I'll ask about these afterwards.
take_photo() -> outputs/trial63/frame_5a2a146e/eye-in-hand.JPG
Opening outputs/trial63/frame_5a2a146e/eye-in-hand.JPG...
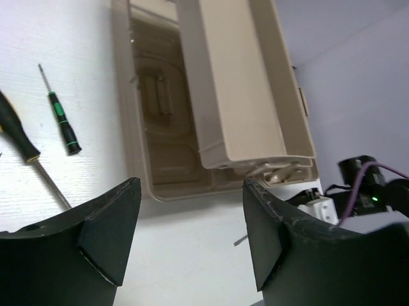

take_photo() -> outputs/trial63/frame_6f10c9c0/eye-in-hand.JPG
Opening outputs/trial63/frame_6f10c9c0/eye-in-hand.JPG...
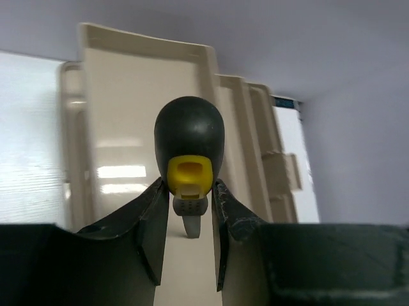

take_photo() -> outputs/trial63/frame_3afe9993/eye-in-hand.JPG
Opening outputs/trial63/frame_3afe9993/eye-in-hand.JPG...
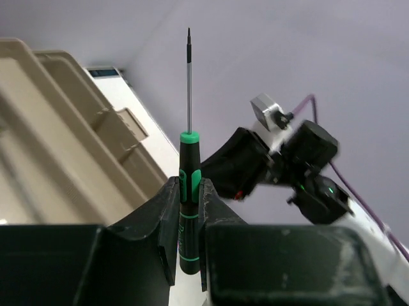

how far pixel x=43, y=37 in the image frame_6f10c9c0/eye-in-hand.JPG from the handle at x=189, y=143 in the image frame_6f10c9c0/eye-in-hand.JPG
43.2cm
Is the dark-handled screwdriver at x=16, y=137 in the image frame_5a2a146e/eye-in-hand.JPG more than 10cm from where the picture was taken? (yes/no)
Yes
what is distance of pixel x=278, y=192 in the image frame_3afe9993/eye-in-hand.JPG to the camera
77.4cm
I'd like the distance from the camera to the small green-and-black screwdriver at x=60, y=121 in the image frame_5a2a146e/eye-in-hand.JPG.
36.7cm
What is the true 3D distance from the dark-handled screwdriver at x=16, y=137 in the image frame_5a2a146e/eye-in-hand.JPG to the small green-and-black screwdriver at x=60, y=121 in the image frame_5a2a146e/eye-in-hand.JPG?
6.3cm
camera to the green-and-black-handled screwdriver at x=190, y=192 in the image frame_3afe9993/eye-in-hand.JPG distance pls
13.3cm
